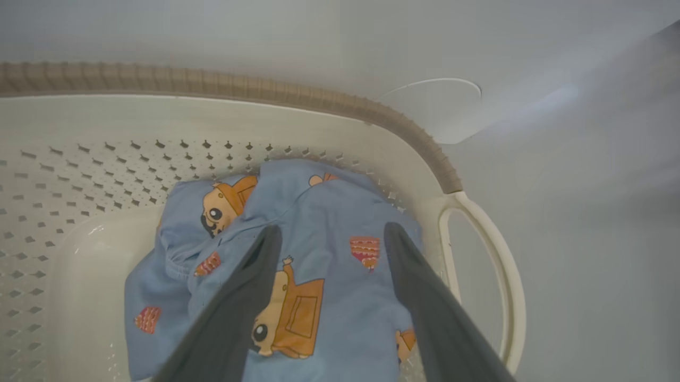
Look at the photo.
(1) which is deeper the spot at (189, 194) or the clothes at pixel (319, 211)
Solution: the spot at (189, 194)
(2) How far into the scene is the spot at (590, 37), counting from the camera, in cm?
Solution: 15.3 centimeters
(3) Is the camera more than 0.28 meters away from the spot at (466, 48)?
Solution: no
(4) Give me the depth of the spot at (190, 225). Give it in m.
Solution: 0.172 meters
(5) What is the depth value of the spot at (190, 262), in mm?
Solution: 165 millimeters
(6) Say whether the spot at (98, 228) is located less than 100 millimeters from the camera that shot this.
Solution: no
